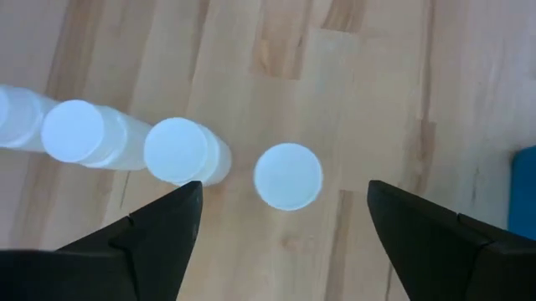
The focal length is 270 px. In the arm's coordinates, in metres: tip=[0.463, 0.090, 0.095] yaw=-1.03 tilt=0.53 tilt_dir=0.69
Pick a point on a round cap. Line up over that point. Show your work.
Round cap: pixel (287, 176)
Going straight down, the gripper lands at: (292, 194)
Offset right in the image ~ -0.002 m
Offset up in the image ~ 0.010 m
Image right, in the arm's axes = (cos(yaw), sin(yaw)) = (cos(-1.03), sin(-1.03)) = (0.515, -0.857)
Image up, in the arm's axes = (-sin(yaw), cos(yaw)) = (0.857, 0.515)
Move = offset right * image right + offset up * image up = -0.002 * (0.515, -0.857) + 0.010 * (0.857, 0.515) = (0.008, 0.007) m
New position = tip + move = (0.463, 0.090) + (0.008, 0.007) = (0.471, 0.097) m
Distance to move = sqrt(0.008**2 + 0.007**2) = 0.011 m
Lined up before moving (within 0.02 m)? 0.011 < 0.02, so yes
